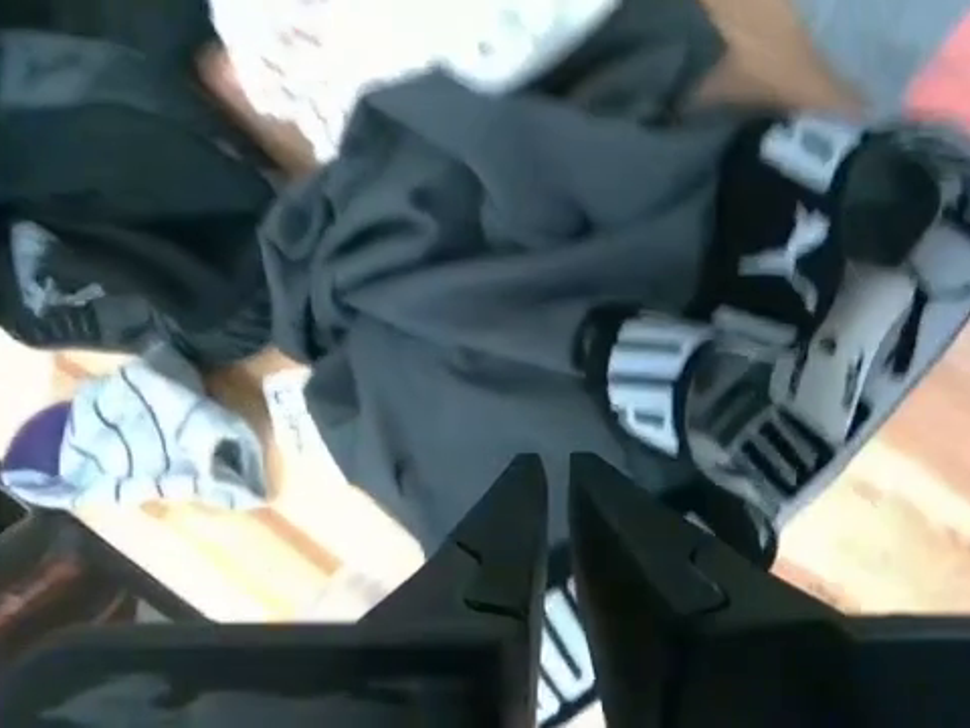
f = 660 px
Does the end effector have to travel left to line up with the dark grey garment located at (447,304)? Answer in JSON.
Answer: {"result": true}
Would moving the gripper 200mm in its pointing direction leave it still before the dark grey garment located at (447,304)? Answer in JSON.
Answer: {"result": false}
